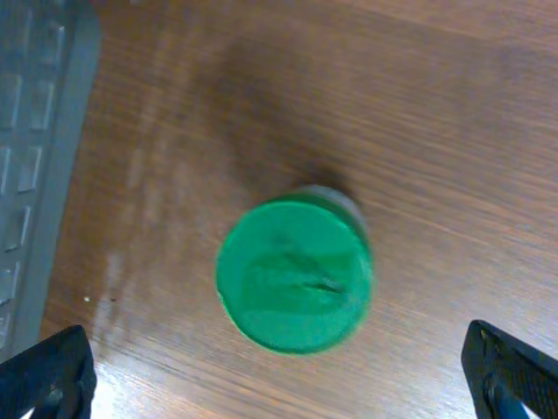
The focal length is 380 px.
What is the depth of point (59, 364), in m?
0.081
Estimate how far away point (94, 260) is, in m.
0.275
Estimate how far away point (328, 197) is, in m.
0.179
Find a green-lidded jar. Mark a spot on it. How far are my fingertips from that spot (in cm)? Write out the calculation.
Where the fingertips would meet: at (276, 344), depth ≈ 9.5 cm
Green-lidded jar: at (295, 278), depth ≈ 15.4 cm
Forward = object depth - fingertip depth = 15.4 - 9.5 = 5.9 cm
Right of the fingertips ≈ 0.7 cm
Down from the fingertips ≈ -0.6 cm
Straight-line distance = √(forward² + right² + down²) = √(5.9² + 0.7² + (-0.6)²) = 6.0 cm
